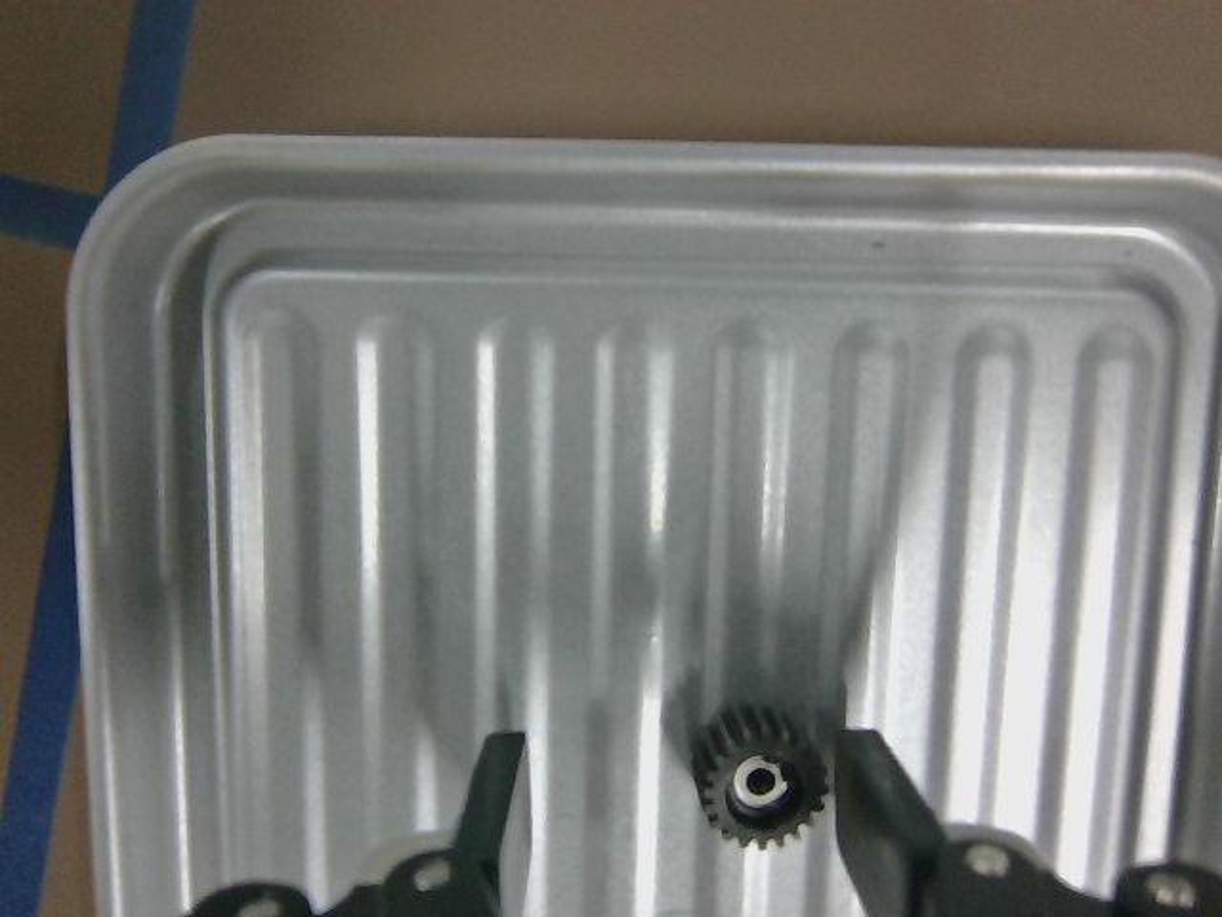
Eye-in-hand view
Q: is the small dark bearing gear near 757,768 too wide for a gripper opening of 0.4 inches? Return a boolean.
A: True
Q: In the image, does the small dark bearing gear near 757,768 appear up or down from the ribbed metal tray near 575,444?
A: Down.
